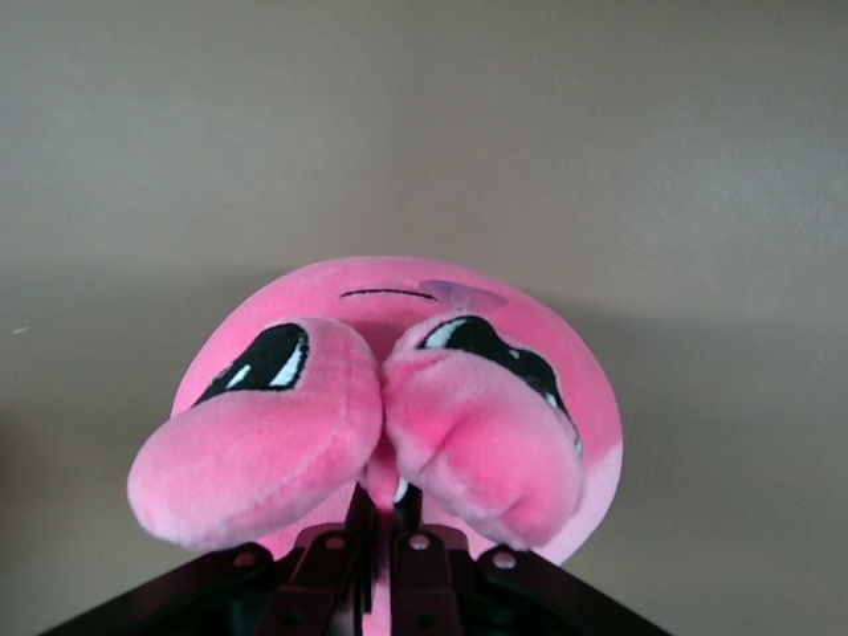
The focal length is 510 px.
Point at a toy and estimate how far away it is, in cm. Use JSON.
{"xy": [387, 374], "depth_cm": 12.9}
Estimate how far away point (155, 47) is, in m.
0.290
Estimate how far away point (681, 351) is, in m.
0.325
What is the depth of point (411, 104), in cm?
29.8
